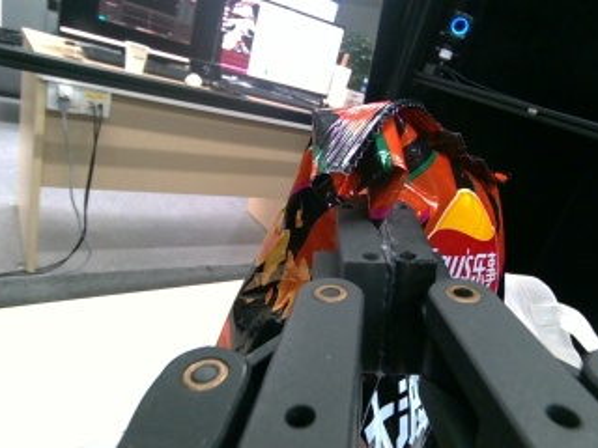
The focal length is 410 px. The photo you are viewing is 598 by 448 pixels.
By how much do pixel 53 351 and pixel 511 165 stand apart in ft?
4.252

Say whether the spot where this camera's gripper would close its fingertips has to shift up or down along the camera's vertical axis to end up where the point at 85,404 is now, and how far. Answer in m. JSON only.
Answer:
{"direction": "down", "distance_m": 0.145}

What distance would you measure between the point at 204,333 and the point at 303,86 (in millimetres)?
1883

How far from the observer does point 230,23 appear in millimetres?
1848

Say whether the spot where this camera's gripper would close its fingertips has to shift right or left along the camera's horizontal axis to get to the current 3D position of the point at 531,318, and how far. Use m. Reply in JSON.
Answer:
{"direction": "right", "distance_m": 0.231}

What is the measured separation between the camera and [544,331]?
1.317 ft

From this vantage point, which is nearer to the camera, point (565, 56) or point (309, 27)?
point (565, 56)

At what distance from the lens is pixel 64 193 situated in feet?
4.725

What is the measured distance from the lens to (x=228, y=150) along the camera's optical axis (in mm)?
1718

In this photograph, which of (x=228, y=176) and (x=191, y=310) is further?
(x=228, y=176)

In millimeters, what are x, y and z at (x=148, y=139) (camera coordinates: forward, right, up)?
(1495, -535, 304)

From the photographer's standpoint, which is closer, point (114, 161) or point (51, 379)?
point (51, 379)

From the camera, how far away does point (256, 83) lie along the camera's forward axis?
2026 mm

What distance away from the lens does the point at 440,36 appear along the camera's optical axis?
1.386 metres

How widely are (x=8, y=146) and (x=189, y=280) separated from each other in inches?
58.12

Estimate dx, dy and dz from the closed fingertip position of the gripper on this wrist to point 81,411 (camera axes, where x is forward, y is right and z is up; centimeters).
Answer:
(22.5, -19.1, -14.8)

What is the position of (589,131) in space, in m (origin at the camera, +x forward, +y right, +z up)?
(1.028, 0.783, 0.250)

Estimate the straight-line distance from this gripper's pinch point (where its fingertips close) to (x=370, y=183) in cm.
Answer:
2.1

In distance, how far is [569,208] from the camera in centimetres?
113.2

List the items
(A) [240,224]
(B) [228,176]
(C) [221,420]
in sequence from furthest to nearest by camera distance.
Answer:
1. (A) [240,224]
2. (B) [228,176]
3. (C) [221,420]

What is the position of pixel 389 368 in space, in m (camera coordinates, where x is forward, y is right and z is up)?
(0.089, 0.020, -0.032)

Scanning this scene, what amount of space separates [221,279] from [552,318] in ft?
5.071

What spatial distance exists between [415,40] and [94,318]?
136.1 cm

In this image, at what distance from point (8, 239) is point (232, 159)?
2.940ft

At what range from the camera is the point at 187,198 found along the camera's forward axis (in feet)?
8.105

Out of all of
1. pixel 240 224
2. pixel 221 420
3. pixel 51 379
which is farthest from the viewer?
pixel 240 224

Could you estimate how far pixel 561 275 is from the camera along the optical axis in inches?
45.53
